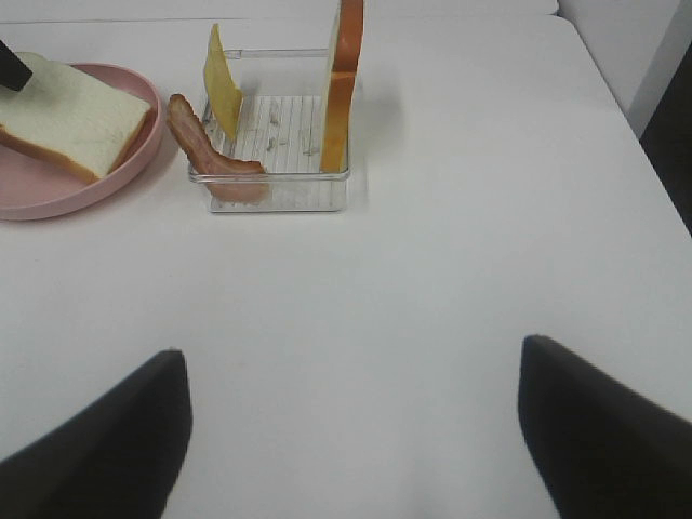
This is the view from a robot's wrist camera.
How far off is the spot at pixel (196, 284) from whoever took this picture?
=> approximately 42.8 cm
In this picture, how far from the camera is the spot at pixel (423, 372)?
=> approximately 37.5 cm
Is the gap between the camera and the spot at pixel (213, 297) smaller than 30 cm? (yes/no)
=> no
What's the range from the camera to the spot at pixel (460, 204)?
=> approximately 47.7 cm
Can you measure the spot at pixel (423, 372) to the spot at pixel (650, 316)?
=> approximately 17.6 cm
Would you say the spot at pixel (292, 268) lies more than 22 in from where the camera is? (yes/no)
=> no
